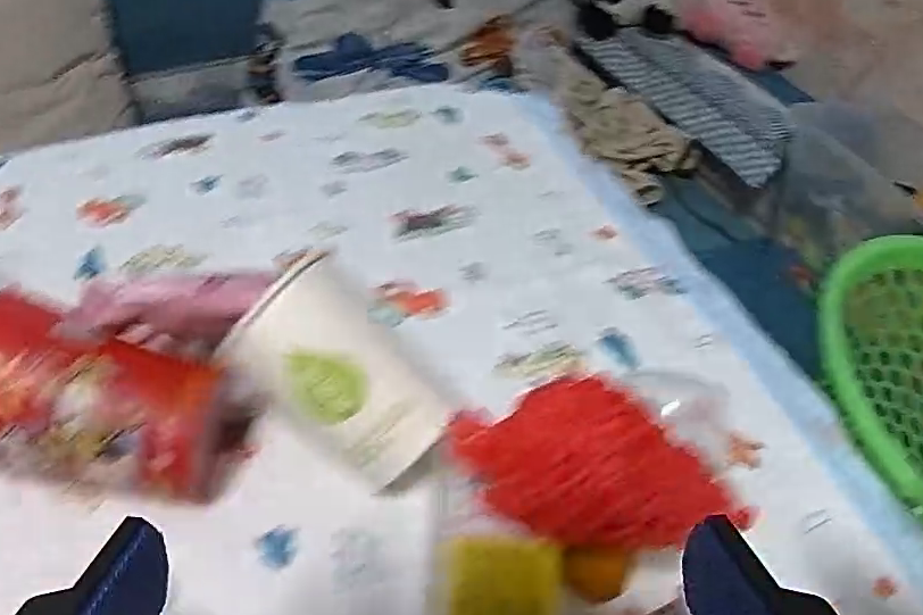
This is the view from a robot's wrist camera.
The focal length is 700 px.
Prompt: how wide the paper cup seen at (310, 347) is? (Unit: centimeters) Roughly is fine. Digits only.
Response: 5

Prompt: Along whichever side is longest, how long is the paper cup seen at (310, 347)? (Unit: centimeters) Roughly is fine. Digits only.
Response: 8

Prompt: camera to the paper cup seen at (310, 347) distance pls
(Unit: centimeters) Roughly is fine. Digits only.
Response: 25

